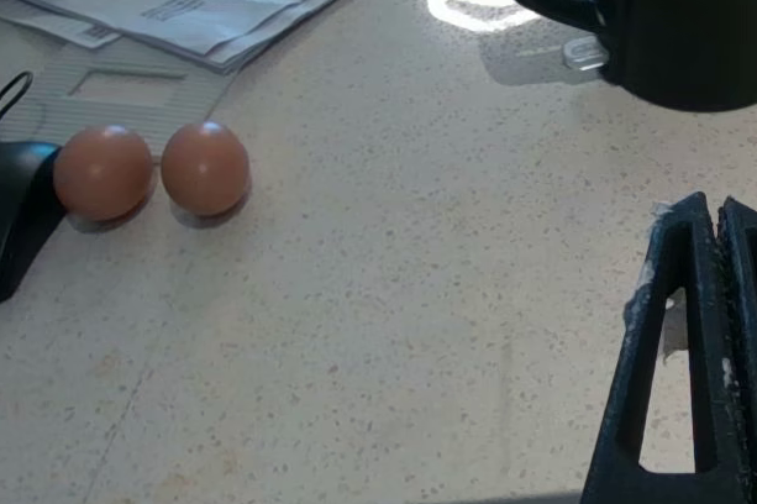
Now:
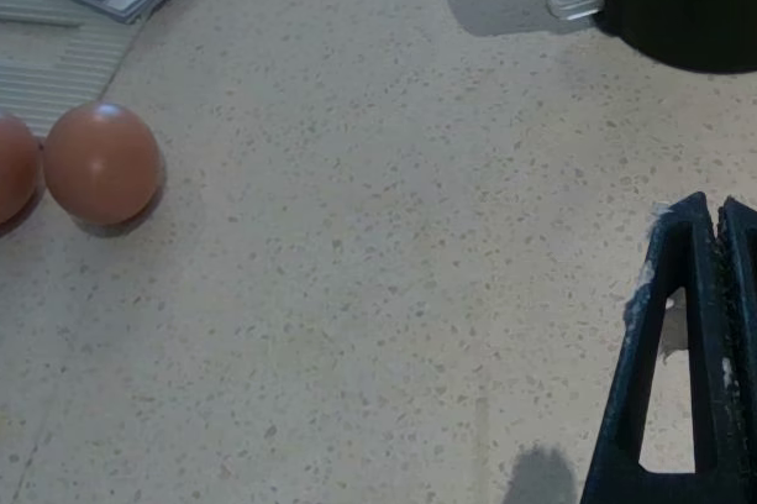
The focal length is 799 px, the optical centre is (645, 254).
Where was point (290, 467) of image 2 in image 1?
[349, 395]
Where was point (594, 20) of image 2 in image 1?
[600, 72]
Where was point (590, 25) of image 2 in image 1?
[597, 77]
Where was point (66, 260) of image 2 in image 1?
[168, 245]
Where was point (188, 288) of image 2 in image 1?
[267, 265]
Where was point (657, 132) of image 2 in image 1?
[651, 154]
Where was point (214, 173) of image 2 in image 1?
[290, 182]
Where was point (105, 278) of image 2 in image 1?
[199, 258]
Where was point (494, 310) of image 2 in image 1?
[518, 281]
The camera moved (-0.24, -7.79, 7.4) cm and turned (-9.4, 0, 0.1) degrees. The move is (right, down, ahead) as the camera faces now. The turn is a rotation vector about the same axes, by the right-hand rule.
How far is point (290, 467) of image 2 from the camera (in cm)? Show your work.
Match in image 1: (349, 395)
Lens distortion: small
With the camera's turn undone = (349, 395) rotated by (9.4, 0, -0.1) degrees = (354, 263)
Disparity in y = 263 − 467 = -204 px
Pixels from centre = 263 − 254 = 9 px
Depth = (focal length × move down − pixels from centre × move ahead) / disparity = (799 × (-7.79) − 9 × 7.4) / (-204) = (-6224.21 − 66.6) / (-204) = -6290.81 / (-204) = 30.8 cm
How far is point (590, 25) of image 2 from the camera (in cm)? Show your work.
Match in image 1: (597, 77)
Lens distortion: small
With the camera's turn undone = (597, 77) rotated by (9.4, 0, -0.1) degrees = (594, -67)
Disparity in y = -67 − 25 = -92 px
Pixels from centre = -67 − 254 = -321 px
Depth = (focal length × move down − pixels from centre × move ahead) / disparity = (799 × (-7.79) − (-321) × 7.4) / (-92) = (-6224.21 − (-2375.4)) / (-92) = -3848.81 / (-92) = 41.8 cm
